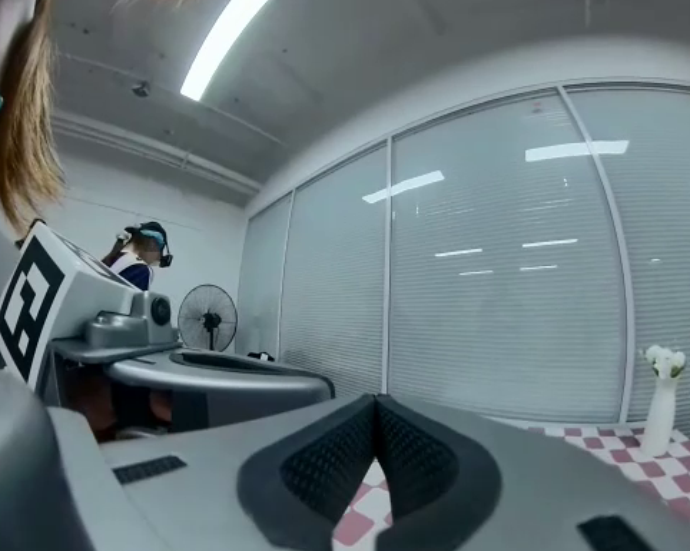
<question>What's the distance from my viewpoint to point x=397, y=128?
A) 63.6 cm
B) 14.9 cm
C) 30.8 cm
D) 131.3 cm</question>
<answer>D) 131.3 cm</answer>
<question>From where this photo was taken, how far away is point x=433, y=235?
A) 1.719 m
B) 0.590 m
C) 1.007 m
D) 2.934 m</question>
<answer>C) 1.007 m</answer>
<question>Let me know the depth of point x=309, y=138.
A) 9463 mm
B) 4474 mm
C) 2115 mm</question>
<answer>C) 2115 mm</answer>
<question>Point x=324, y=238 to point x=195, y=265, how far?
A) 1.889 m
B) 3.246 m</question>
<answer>A) 1.889 m</answer>
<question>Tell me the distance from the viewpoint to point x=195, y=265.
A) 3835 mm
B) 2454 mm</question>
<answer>B) 2454 mm</answer>
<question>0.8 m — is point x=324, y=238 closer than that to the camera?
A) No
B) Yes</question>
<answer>A) No</answer>
